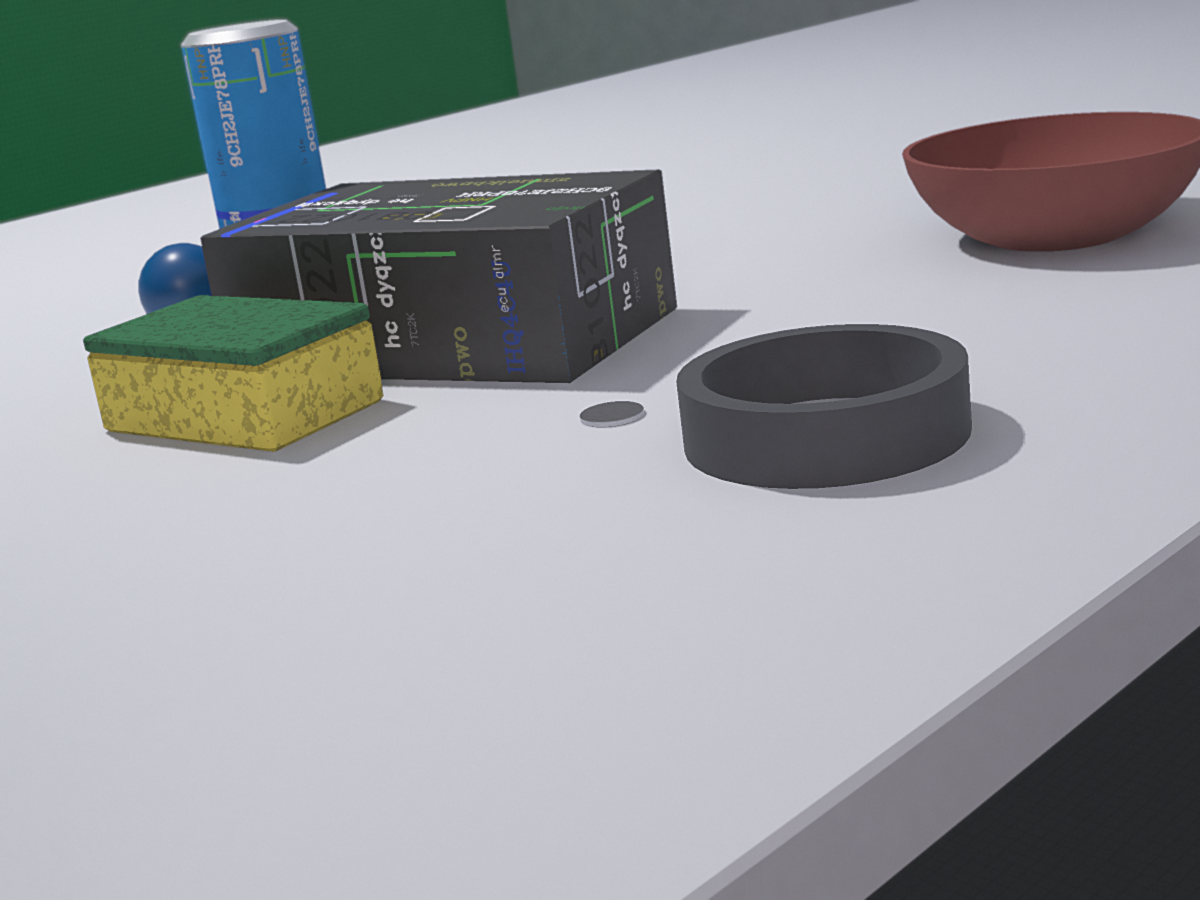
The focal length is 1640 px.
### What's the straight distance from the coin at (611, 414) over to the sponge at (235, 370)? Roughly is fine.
134 millimetres

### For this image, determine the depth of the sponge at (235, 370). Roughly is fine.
578 millimetres

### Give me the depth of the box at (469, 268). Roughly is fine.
619 millimetres

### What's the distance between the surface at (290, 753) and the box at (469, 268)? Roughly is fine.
284 millimetres

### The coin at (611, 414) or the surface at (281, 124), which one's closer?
the coin at (611, 414)

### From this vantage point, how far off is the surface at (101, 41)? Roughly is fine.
3517 millimetres

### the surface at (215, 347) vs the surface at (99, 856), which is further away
the surface at (215, 347)

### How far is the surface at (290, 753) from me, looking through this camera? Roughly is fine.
371 millimetres

